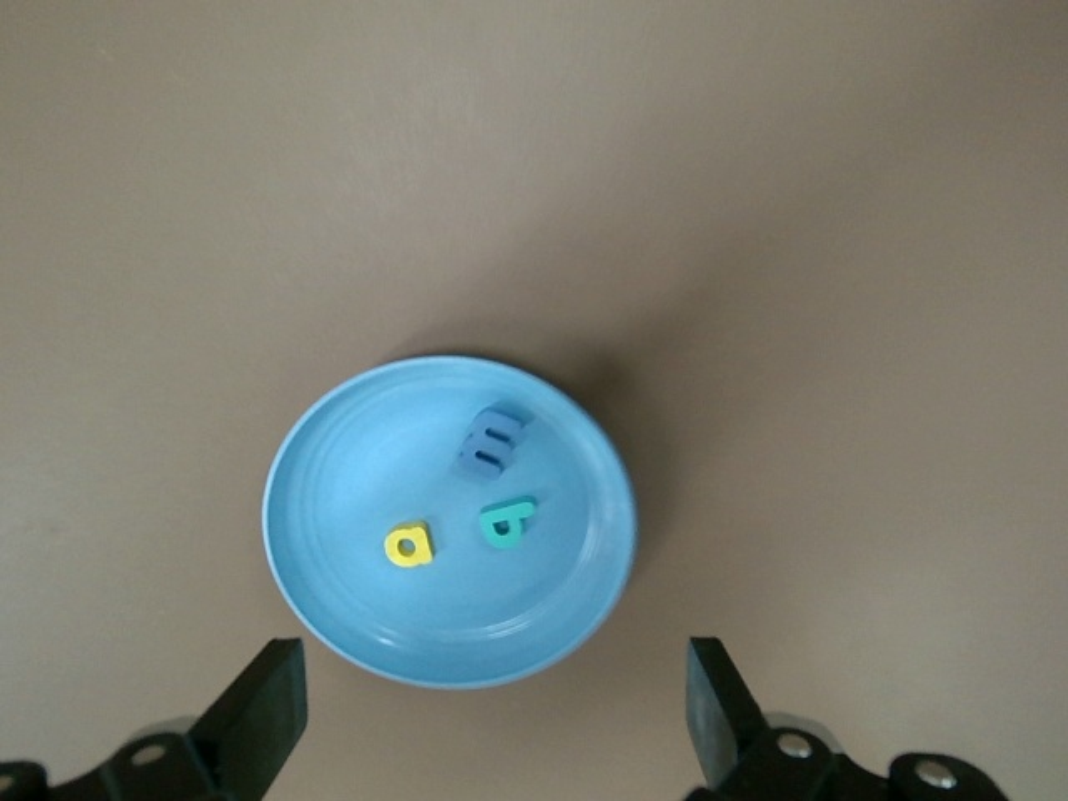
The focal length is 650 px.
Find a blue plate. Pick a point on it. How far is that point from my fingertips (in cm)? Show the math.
Where the fingertips would meet: at (498, 652), depth ≈ 16.4 cm
Blue plate: at (479, 616), depth ≈ 38.4 cm
Forward = object depth - fingertip depth = 38.4 - 16.4 = 22.0 cm
Right of the fingertips ≈ -2.5 cm
Down from the fingertips ≈ 6.2 cm
Distance = sqrt(forward^2 + right^2 + down^2) = sqrt(22.0^2 + (-2.5)^2 + 6.2^2) = 23.0 cm
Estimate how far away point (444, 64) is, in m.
0.298
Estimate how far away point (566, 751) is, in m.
0.426
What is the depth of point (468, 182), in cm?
31.5
